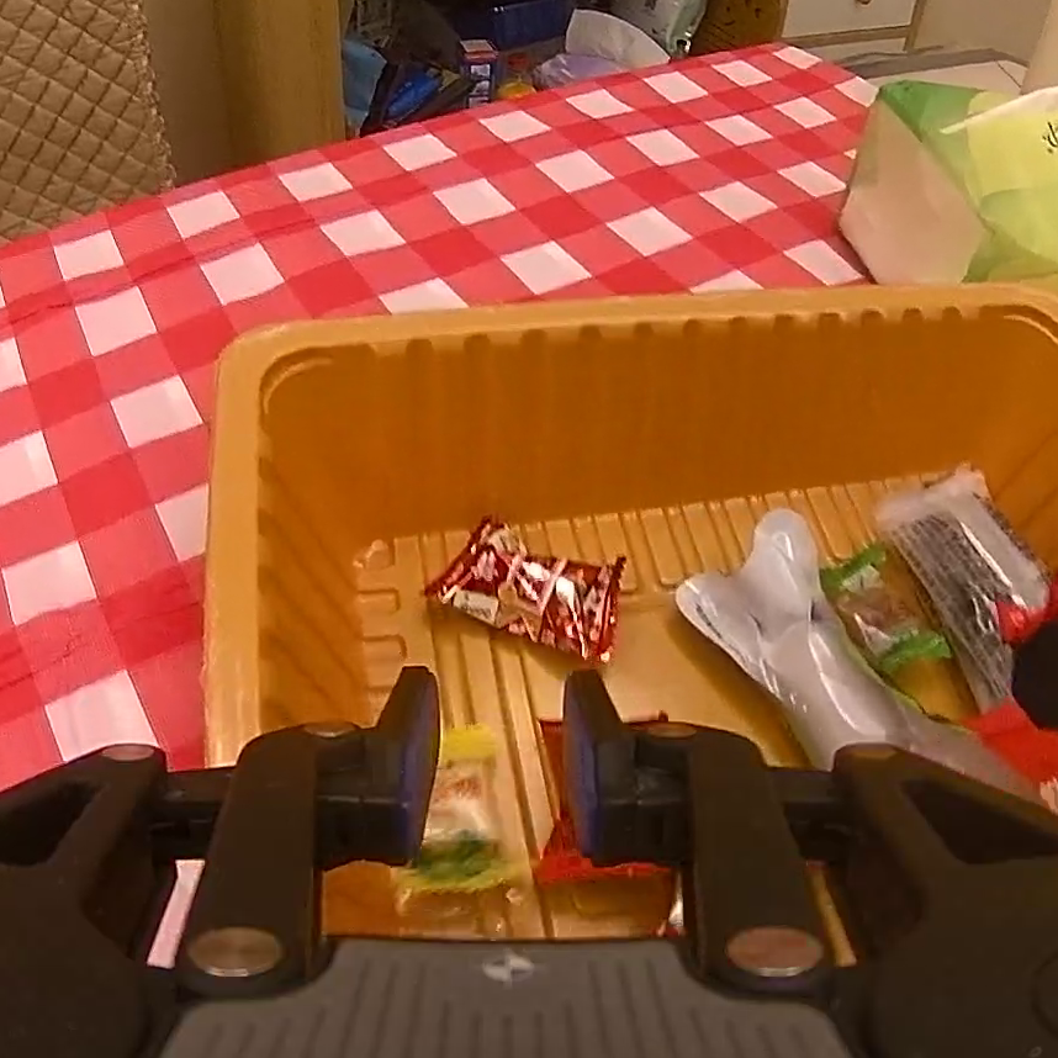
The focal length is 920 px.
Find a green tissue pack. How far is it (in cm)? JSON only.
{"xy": [1025, 202], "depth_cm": 29.9}
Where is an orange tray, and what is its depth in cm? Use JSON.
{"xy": [655, 326], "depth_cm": 25.1}
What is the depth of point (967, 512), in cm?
26.3
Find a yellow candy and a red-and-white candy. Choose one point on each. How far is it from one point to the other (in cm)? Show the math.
Yellow candy: at (458, 820), depth: about 20.5 cm
Red-and-white candy: at (525, 592), depth: about 24.9 cm
Offset in the image plane: about 5.2 cm
Depth offset = 24.9 - 20.5 = 4.4 cm
Total distance = sqrt(offset in the image plane^2 + depth offset^2) = sqrt(5.2^2 + 4.4^2) = 6.8 cm
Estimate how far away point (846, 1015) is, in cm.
5.2
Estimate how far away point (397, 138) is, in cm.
43.6
